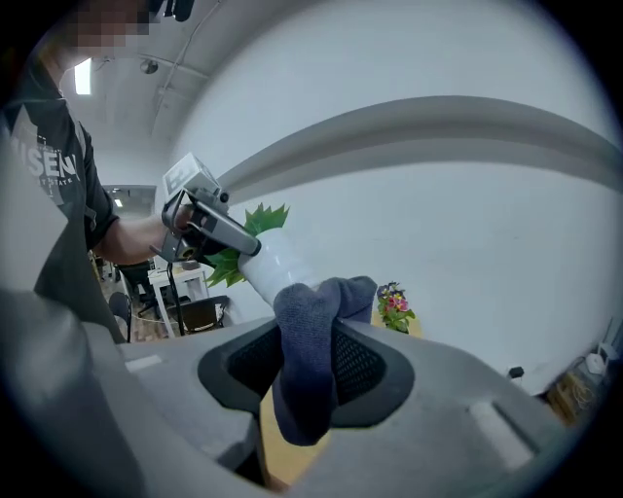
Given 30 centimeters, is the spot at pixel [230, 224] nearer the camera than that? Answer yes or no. Yes
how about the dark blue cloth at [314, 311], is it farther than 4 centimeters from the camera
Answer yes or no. Yes
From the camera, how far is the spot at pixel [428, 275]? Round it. 46 centimeters
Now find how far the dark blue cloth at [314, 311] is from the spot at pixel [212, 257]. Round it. 20 centimeters
